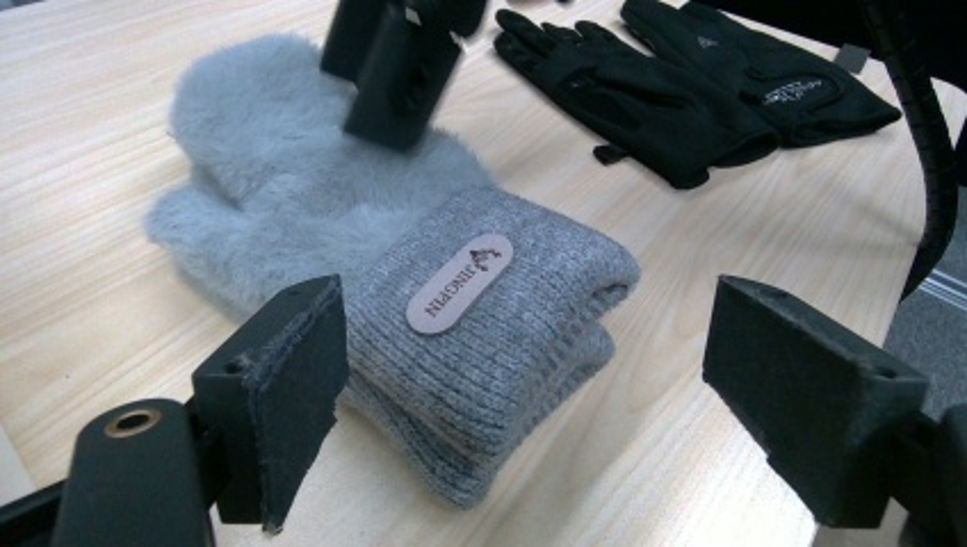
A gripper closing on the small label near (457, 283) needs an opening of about 12 millimeters.
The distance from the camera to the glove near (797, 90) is 325 millimeters.
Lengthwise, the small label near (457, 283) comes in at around 38 millimeters.
